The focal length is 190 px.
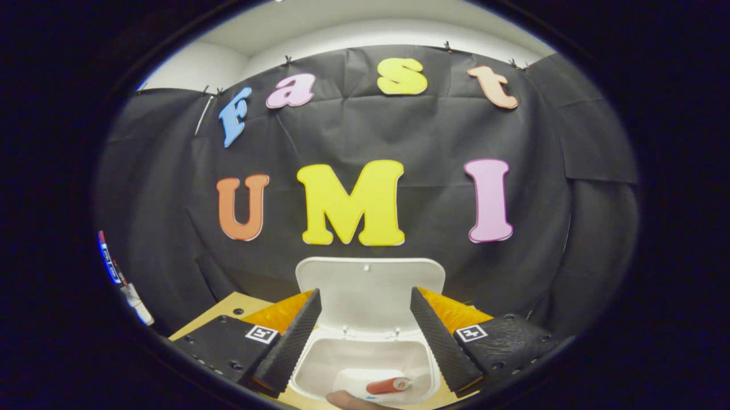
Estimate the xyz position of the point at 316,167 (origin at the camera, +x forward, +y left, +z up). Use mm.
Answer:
(567, 166, 163)

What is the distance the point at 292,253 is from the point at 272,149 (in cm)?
44.7

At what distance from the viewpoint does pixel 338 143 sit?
55.5 centimetres

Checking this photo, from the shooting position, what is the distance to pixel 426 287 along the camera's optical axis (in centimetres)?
20.2

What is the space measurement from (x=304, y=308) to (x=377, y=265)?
0.354 ft

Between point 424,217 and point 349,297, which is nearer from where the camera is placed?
point 349,297

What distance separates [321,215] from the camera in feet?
1.908

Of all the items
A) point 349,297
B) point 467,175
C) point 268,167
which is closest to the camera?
point 349,297

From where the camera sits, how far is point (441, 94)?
488 millimetres

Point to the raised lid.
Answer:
[371,294]

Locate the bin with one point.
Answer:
[319, 365]

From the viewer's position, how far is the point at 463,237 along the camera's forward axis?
520mm

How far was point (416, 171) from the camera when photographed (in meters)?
0.536

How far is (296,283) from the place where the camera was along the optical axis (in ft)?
2.031

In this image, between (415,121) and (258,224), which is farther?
(258,224)

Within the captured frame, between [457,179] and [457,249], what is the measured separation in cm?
25.4

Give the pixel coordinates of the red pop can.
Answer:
[389, 385]

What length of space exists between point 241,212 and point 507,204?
0.987m

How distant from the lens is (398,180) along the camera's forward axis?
54.5cm

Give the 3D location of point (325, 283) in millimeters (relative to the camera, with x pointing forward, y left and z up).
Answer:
(211, 53, -104)
